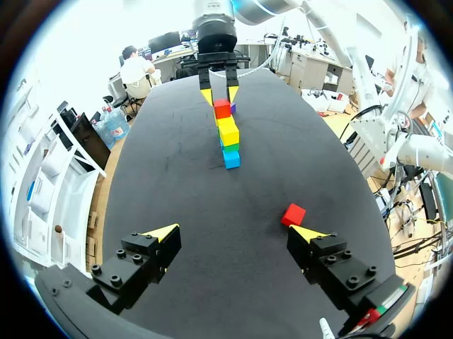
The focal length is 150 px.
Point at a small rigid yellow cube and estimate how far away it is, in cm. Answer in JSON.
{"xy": [228, 131], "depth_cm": 25.9}
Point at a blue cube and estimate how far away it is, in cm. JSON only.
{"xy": [231, 158], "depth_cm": 30.1}
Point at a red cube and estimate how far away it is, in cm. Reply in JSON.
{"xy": [293, 217], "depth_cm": 22.7}
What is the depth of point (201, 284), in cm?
19.2
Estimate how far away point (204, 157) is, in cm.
34.5
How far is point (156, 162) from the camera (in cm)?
34.3
